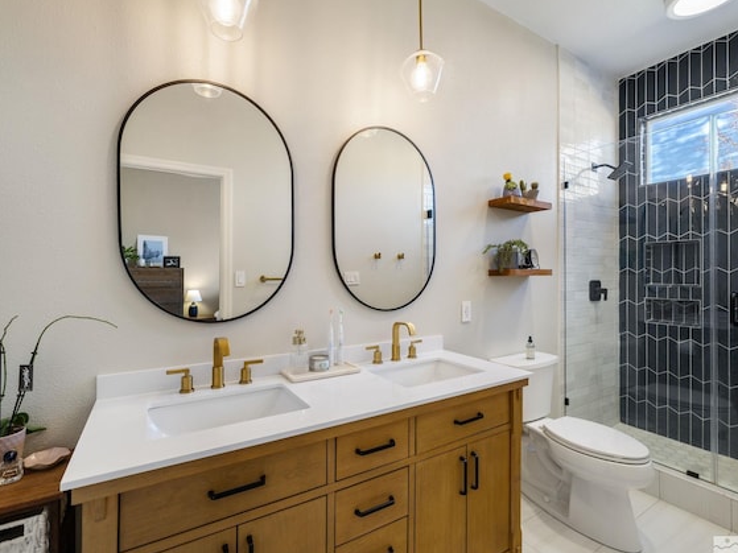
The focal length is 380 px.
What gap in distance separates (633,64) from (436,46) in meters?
1.87

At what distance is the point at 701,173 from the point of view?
2.40m

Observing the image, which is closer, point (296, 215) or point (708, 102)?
point (296, 215)

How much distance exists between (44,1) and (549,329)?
2.95 m

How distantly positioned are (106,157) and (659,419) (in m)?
3.50

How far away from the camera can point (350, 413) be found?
3.69 ft

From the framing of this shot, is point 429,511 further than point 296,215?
No

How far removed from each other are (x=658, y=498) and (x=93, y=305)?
9.93ft

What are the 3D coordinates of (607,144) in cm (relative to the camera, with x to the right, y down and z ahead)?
(176, -97, 277)

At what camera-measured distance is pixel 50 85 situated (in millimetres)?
1219

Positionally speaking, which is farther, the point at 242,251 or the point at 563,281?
the point at 563,281

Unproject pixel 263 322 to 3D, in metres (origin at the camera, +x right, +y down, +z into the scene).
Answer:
(-0.44, 0.19, 1.57)

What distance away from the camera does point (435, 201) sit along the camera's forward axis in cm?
205

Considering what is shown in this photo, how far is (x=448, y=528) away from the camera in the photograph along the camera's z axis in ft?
4.39

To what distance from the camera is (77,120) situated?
1255 mm

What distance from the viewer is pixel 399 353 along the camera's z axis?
1.83 m

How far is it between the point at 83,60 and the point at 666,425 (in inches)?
146

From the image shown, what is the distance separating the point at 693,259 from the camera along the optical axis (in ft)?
7.90

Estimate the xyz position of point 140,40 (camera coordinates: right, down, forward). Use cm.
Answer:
(-81, -84, 135)

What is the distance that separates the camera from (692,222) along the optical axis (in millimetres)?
2426

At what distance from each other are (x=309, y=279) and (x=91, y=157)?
0.88 metres

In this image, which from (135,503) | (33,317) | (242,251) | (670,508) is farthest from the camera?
(670,508)

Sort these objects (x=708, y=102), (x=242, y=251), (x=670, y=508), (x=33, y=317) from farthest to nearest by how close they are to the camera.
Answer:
(x=708, y=102) → (x=670, y=508) → (x=242, y=251) → (x=33, y=317)
